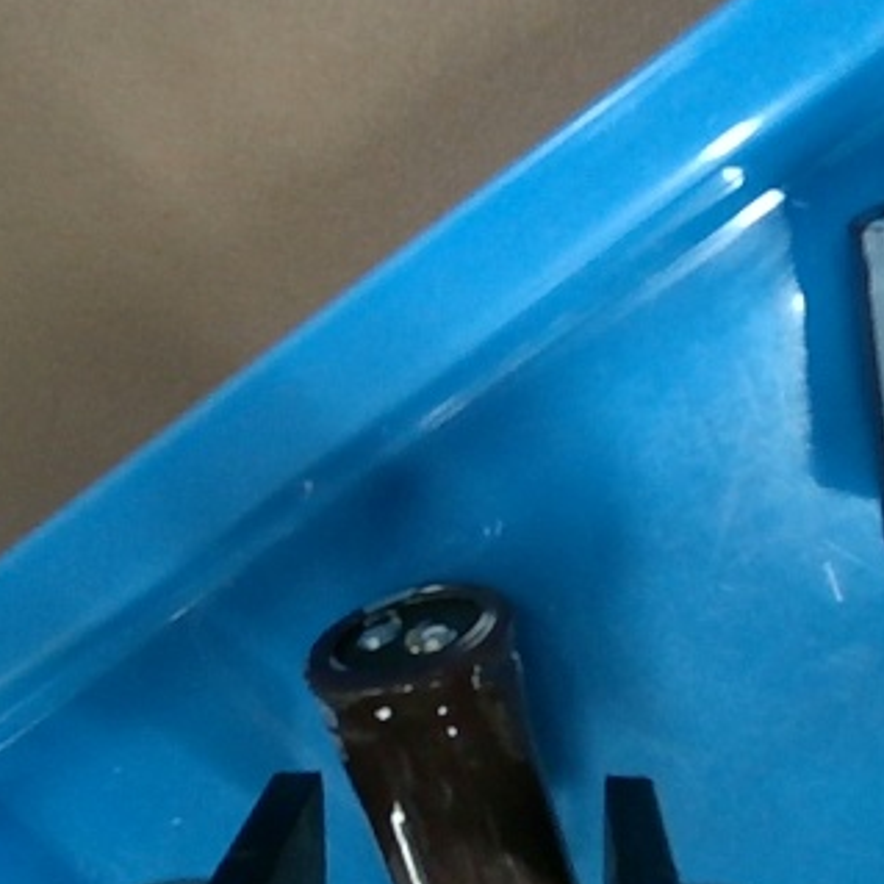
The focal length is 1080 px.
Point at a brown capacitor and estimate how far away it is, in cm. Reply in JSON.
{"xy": [464, 843], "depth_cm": 14.3}
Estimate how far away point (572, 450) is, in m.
0.156
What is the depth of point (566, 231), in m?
0.118
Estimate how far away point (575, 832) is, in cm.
17.8
